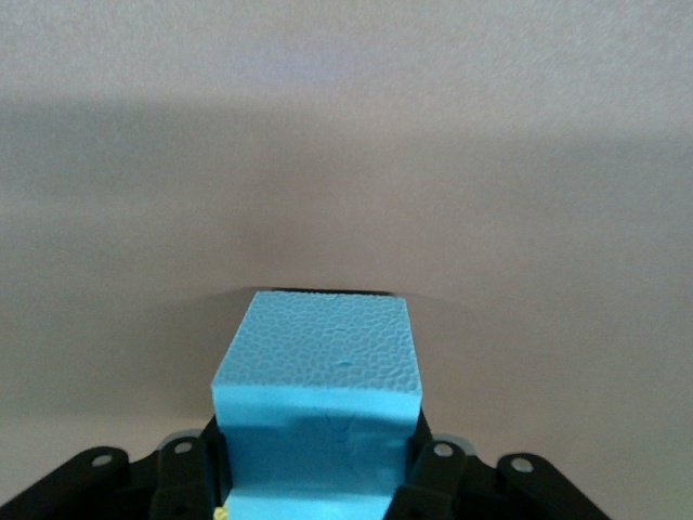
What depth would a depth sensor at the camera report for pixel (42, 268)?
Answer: about 169 mm
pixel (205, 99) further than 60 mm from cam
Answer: yes
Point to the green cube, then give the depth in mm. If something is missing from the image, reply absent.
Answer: absent
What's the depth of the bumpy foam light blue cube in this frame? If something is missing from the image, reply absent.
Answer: about 119 mm
